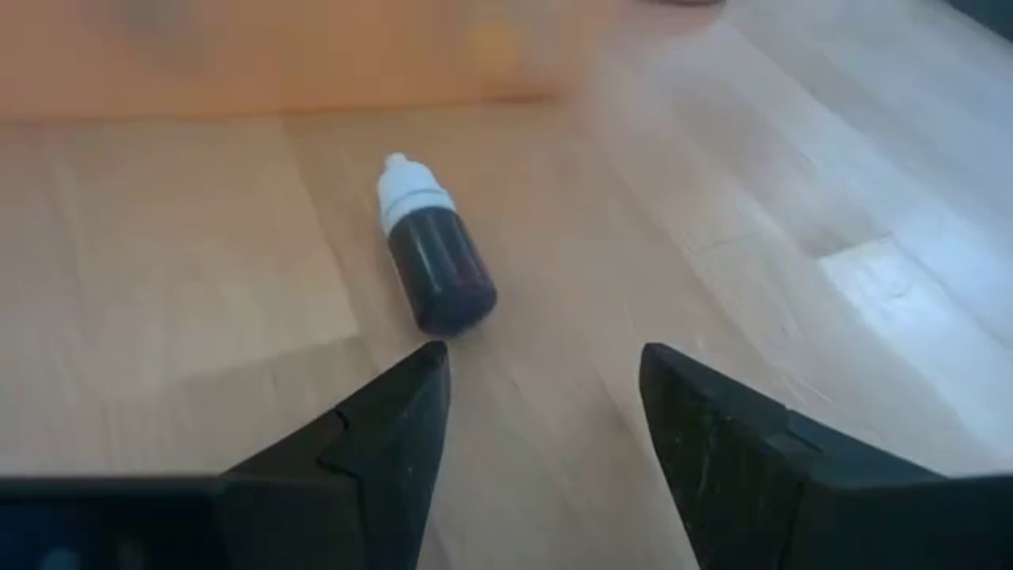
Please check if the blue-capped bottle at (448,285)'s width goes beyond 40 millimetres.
no

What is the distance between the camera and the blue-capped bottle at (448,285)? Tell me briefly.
Depth: 99 millimetres.

